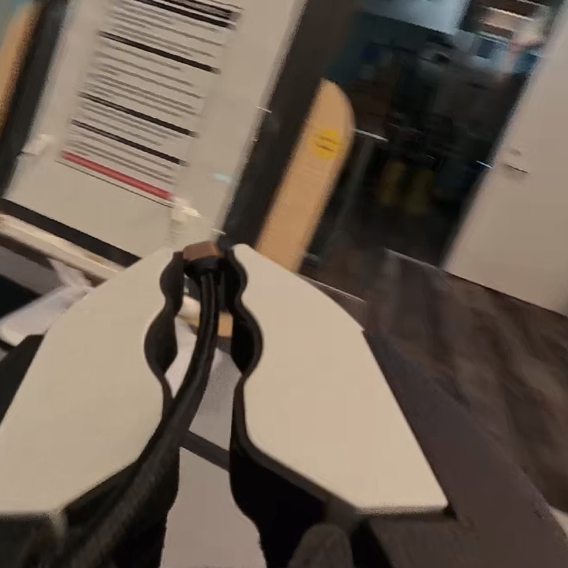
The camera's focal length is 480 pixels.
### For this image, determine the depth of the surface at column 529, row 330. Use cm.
Roughly 343 centimeters

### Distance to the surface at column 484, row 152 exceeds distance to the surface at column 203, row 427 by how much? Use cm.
Roughly 331 centimeters

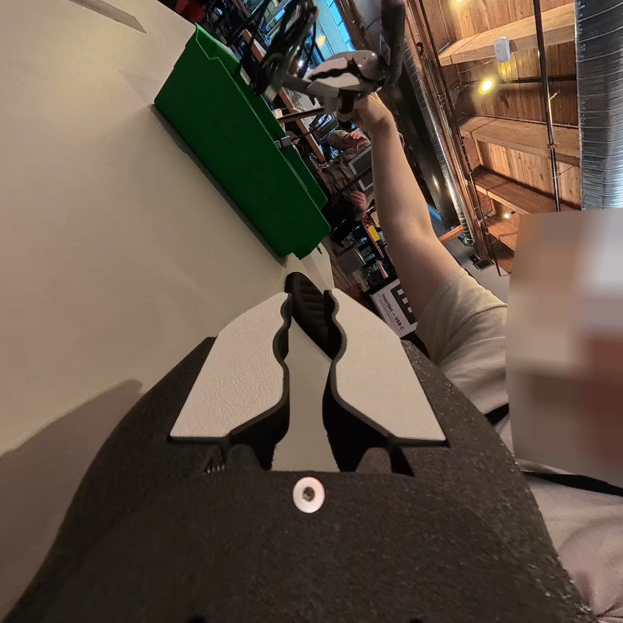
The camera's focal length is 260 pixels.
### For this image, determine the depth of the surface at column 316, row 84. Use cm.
Roughly 44 centimeters

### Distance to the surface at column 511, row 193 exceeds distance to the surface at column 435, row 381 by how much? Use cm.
Roughly 482 centimeters

